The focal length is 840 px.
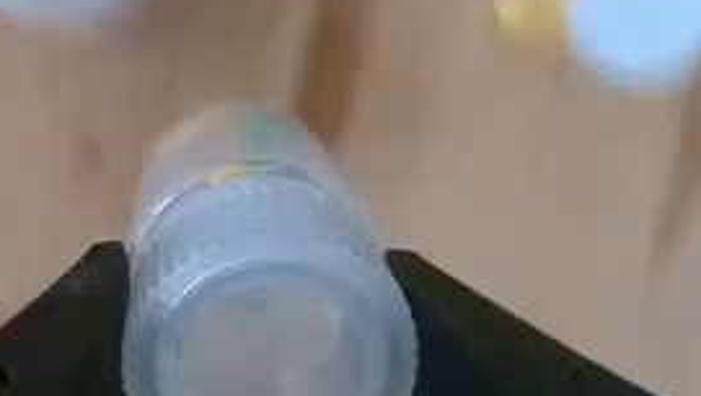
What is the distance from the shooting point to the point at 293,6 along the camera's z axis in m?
0.218

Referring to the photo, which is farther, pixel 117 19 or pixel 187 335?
pixel 117 19

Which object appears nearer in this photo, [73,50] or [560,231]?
[73,50]

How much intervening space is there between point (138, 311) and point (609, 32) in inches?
4.58

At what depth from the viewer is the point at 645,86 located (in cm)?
23.5

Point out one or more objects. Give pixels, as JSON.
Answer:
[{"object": "small clear pill bottle", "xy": [262, 306]}]

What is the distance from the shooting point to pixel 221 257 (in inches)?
3.40

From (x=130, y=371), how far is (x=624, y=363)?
0.635ft

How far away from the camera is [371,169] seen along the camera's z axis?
0.231 m

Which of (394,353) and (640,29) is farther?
(640,29)

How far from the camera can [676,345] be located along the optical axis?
254 millimetres

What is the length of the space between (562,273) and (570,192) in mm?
22

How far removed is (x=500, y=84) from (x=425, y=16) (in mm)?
27

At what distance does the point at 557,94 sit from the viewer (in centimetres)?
23.3

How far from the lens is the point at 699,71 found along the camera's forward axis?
236 mm

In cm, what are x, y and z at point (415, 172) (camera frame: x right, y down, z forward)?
(1.6, -0.7, 23.3)

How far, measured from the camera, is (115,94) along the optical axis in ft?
0.712

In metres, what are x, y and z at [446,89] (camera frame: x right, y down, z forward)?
(0.024, -0.029, 0.229)
